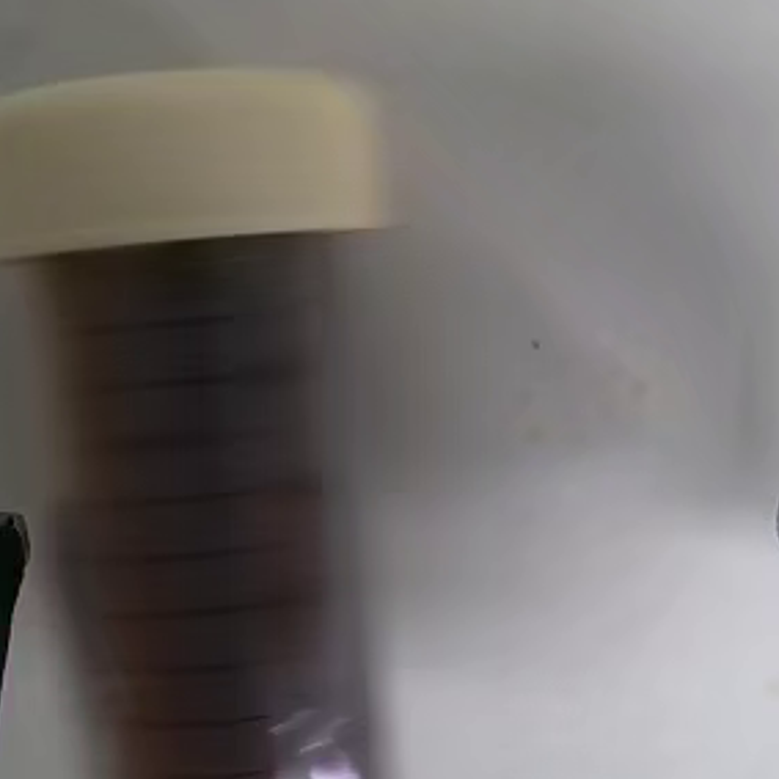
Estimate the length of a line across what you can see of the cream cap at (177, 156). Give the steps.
True span ≈ 1.2 cm
Edges: (170, 74), (184, 238)
Span in the image = √((184 - 170)² + (238 - 74)²) = 165 px
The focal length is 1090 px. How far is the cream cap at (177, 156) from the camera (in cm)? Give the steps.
Depth = focal length × true span / span in the image = 1090 × 1.2 / 165 = 7.9 cm
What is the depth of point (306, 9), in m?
0.099
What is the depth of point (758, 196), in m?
0.106
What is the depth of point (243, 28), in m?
0.099
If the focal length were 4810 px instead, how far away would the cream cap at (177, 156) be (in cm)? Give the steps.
Depth = focal length × true span / span in the image = 4810 × 1.2 / 165 = 35.0 cm
